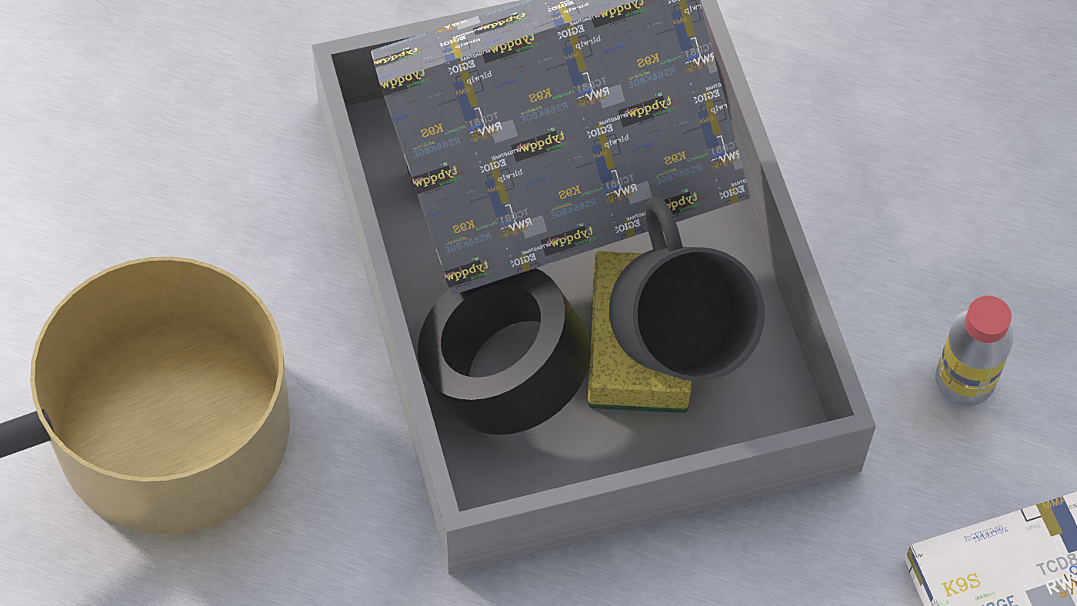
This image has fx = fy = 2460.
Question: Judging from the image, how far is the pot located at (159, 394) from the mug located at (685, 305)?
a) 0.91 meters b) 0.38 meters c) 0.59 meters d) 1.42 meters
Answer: b

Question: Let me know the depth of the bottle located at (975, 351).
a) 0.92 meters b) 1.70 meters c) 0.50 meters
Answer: b

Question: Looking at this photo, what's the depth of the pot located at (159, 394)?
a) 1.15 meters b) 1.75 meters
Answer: b

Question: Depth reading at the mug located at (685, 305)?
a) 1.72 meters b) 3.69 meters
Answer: a

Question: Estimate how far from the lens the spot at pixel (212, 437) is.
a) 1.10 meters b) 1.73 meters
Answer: b

